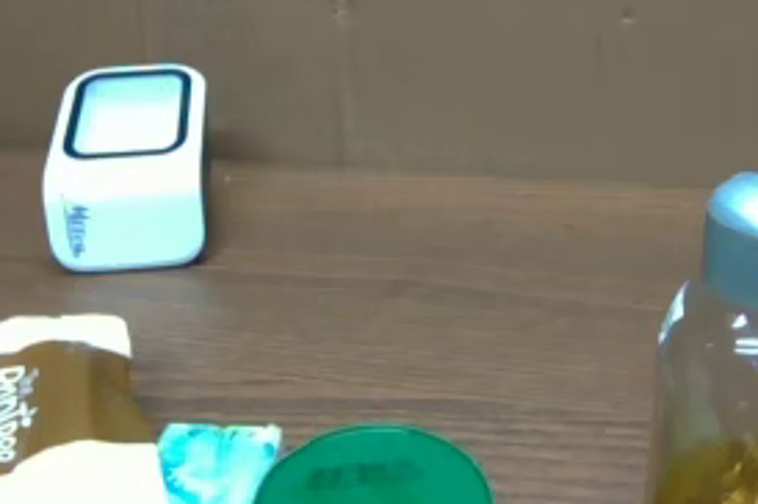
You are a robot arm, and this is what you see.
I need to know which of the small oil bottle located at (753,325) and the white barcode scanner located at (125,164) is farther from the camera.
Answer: white barcode scanner
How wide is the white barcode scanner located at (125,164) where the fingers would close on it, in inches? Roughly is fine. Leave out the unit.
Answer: 4
